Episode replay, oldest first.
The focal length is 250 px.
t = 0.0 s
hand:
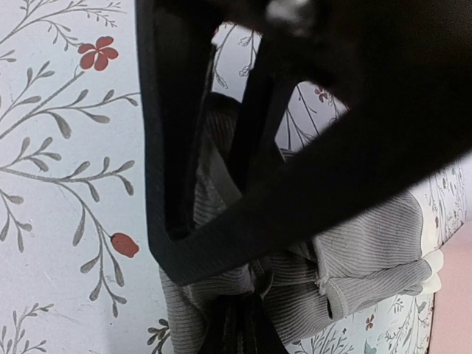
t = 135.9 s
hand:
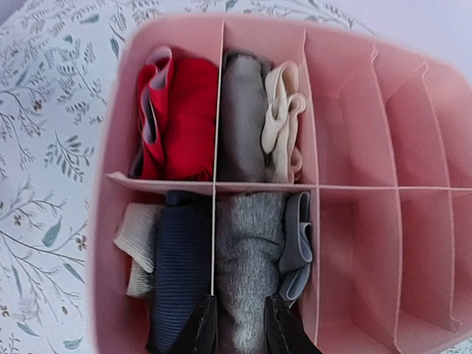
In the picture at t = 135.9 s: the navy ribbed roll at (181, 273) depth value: 0.13 meters
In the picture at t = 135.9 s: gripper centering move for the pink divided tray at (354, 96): right 0.10 meters and up 0.07 meters
